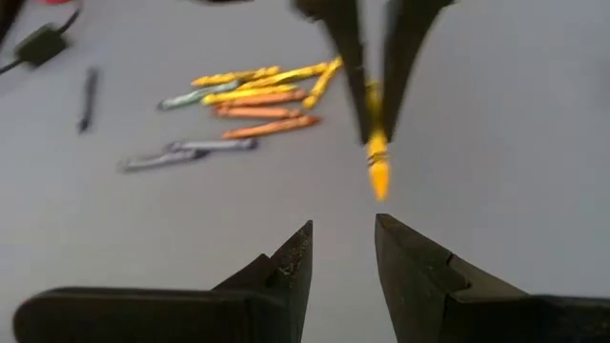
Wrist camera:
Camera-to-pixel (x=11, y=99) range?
About 376 millimetres
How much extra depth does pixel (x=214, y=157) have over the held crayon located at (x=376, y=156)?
About 123 millimetres
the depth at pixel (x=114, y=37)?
About 382 millimetres
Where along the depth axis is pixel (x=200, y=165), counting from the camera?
About 280 millimetres
